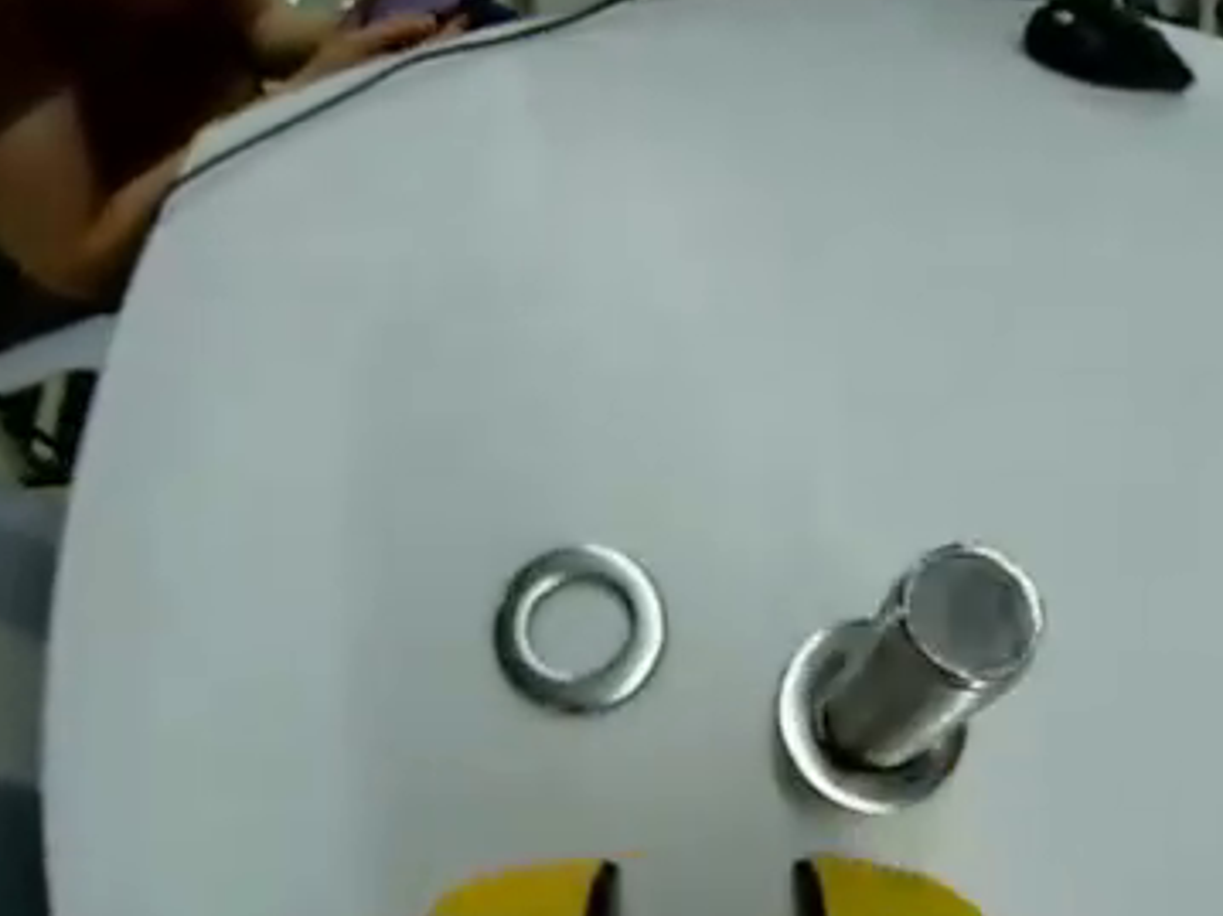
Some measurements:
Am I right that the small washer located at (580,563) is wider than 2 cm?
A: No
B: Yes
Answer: B
